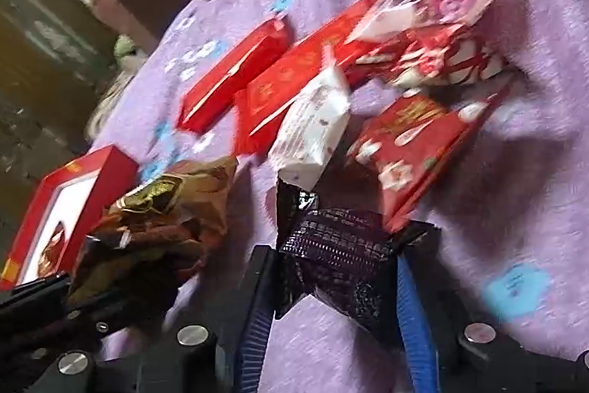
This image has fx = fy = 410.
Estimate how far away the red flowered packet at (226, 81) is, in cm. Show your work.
Physical size ≈ 10.8 cm
Opposite edges: (179, 128), (286, 22)
Size in pixels = √((286 − 179)² + (128 − 22)²) = 151 px
Distance from the camera = focal length × physical size ÷ size in pixels = 410 × 10.8 ÷ 151 = 29.3 cm
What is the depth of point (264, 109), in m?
0.22
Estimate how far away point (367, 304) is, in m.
0.11
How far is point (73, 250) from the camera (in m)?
0.25
